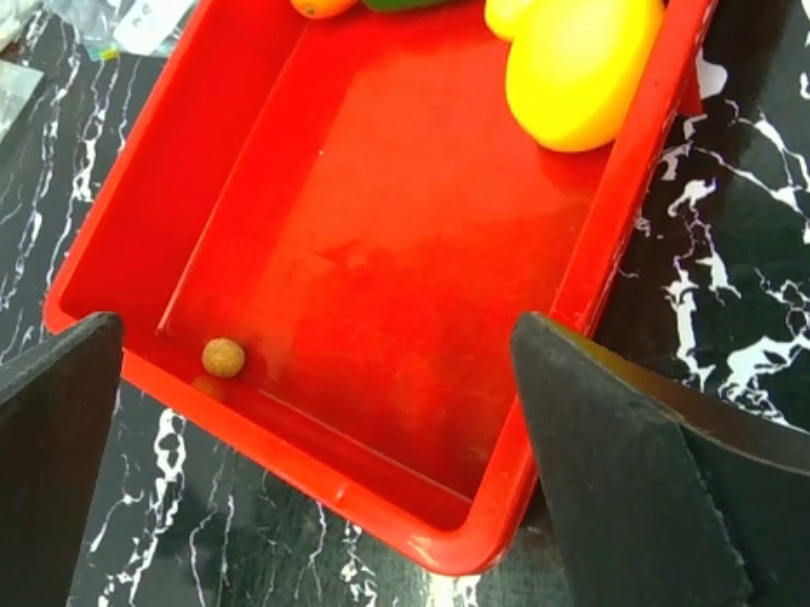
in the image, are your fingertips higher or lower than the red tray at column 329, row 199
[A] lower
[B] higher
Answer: A
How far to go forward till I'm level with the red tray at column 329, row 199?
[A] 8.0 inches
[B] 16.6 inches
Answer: A
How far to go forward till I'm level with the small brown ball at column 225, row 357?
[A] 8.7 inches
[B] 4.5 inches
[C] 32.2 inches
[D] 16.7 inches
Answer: B
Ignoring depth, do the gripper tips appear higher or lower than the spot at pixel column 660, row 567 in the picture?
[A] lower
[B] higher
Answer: B
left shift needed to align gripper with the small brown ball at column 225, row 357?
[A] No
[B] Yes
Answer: B
